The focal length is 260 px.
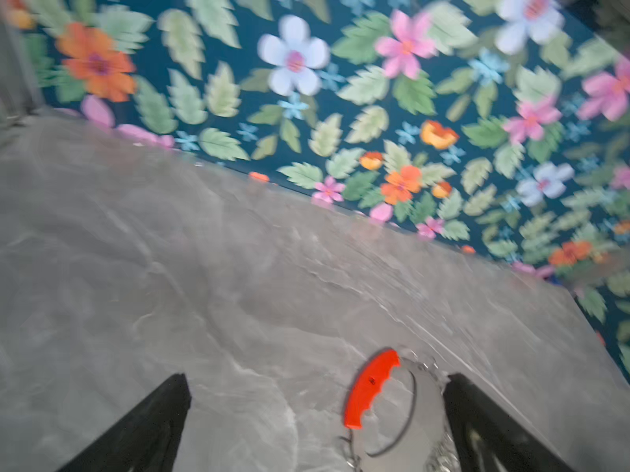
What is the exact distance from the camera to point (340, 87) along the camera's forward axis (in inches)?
15.22

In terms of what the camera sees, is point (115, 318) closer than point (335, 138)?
Yes

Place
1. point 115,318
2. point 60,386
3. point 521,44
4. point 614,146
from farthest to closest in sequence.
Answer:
1. point 614,146
2. point 521,44
3. point 115,318
4. point 60,386

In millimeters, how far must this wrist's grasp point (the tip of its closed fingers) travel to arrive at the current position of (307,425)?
222

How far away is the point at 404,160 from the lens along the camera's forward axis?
46.7 cm

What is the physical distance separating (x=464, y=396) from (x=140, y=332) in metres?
0.290

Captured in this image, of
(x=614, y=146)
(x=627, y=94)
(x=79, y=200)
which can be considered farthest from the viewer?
(x=614, y=146)

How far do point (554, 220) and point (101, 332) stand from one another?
0.791 metres

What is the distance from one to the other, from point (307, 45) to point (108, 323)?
1.248 feet

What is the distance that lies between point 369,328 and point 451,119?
330 mm

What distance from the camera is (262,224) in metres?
0.408

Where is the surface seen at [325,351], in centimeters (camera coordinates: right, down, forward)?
(1.3, 13.5, 32.6)

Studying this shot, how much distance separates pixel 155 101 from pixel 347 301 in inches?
15.68

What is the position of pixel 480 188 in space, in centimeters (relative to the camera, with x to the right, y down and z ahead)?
(32.1, -8.6, 50.6)

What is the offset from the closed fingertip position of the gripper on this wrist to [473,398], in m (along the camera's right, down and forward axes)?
(0.047, -0.006, -0.015)

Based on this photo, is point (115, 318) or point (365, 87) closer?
point (115, 318)

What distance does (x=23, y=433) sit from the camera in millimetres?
198

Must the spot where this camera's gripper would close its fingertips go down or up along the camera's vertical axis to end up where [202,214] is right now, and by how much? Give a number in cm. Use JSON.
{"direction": "up", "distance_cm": 8.1}

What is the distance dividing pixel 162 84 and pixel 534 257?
0.845m

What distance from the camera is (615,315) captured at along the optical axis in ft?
2.051

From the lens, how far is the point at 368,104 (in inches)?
15.85

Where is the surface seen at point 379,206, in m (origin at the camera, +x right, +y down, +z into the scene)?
(0.132, -0.056, 0.539)

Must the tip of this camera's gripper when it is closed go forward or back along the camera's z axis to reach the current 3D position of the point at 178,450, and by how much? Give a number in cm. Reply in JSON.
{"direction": "back", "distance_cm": 2.0}

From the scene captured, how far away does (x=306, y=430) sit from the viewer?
0.269 meters

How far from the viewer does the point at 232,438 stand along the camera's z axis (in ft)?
0.799

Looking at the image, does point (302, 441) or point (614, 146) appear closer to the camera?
point (302, 441)

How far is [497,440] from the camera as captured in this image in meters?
0.068
